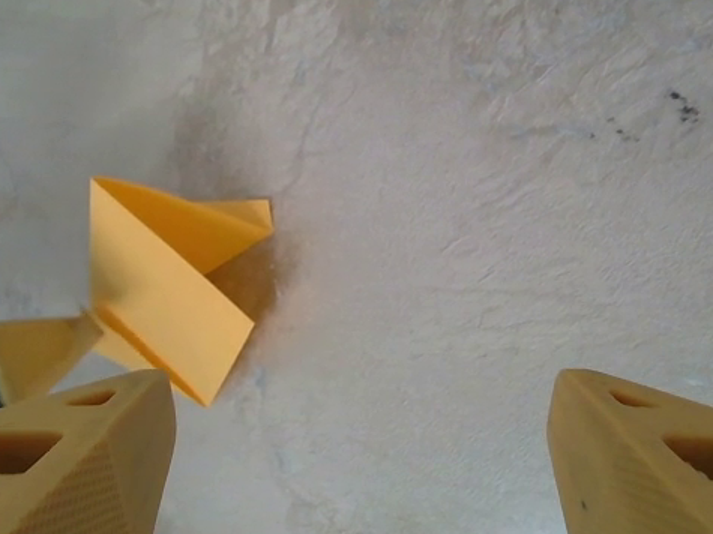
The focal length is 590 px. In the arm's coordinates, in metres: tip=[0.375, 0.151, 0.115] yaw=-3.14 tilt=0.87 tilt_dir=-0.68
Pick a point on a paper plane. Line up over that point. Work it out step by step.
Paper plane: at (164, 279)
Going straight down, the gripper lands at: (608, 312)
Gap right in the image ≈ -0.188 m
Gap up in the image ≈ -0.004 m
Image right, in the arm's axes = (cos(yaw), sin(yaw)) = (cos(-3.14), sin(-3.14)) = (-1.000, -0.002)
Image up, in the arm's axes = (-sin(yaw), cos(yaw)) = (0.002, -1.000)
Move = gap right × image right + gap up × image up = -0.188 × (-1.000, -0.002) + (-0.004) × (0.002, -1.000) = (0.188, 0.004) m
New position = tip + move = (0.375, 0.151) + (0.188, 0.004) = (0.563, 0.155) m
Length of the move = √(0.188² + 0.004²) = 0.188 m
Lined up before the move (within 0.02 m)? 0.188 ≥ 0.02, so no
